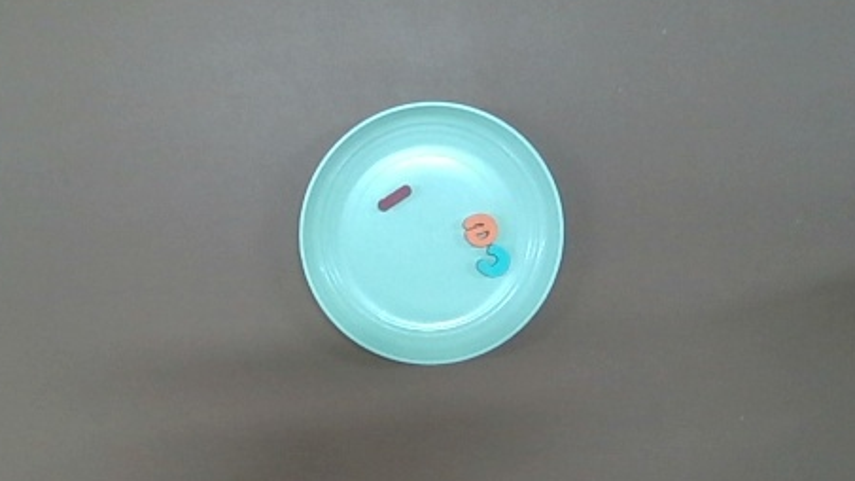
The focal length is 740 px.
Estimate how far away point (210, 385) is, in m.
0.60
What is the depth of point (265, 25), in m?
0.56
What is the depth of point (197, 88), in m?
0.56
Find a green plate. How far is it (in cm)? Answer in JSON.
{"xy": [396, 273], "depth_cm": 57.2}
